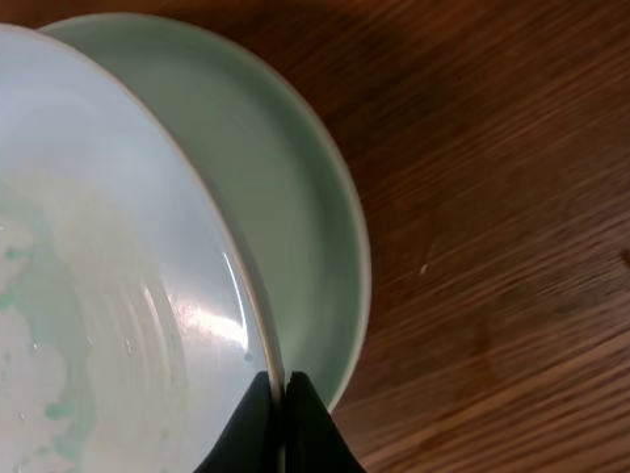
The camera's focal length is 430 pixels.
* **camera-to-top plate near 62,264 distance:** 10.8 cm
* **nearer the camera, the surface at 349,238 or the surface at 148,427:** the surface at 148,427
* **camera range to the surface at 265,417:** 7.1 cm
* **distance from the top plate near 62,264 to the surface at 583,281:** 16.7 cm
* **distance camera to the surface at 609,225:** 15.2 cm
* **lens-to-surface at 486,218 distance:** 15.6 cm
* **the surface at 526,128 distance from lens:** 15.1 cm
